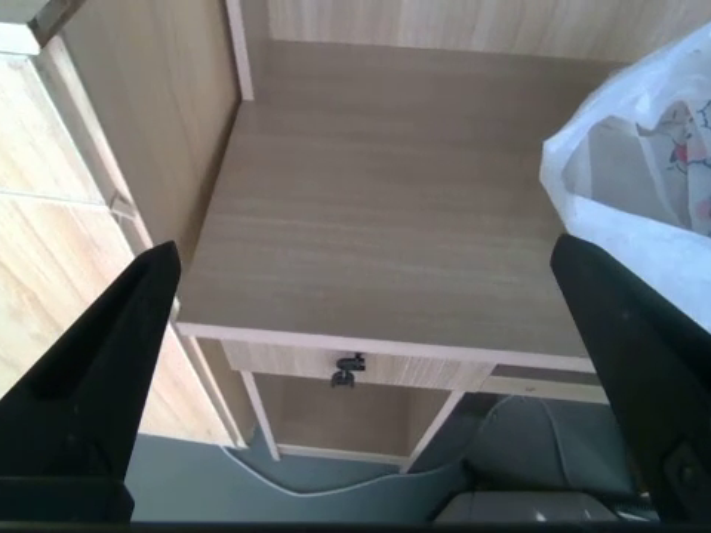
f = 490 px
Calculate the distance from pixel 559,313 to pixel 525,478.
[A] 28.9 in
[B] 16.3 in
[A] 28.9 in
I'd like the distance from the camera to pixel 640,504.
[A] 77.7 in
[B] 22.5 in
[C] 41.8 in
[C] 41.8 in
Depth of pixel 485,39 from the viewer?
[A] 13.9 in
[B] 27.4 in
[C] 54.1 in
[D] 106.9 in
[B] 27.4 in
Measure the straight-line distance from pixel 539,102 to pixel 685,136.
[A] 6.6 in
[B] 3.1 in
[A] 6.6 in
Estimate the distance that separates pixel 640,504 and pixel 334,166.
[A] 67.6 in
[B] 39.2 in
[B] 39.2 in
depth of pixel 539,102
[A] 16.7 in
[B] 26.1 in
[B] 26.1 in
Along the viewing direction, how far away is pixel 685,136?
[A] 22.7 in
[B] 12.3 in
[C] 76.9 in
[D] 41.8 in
[A] 22.7 in
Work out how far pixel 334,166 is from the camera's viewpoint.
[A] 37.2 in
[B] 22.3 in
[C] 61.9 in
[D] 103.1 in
[B] 22.3 in
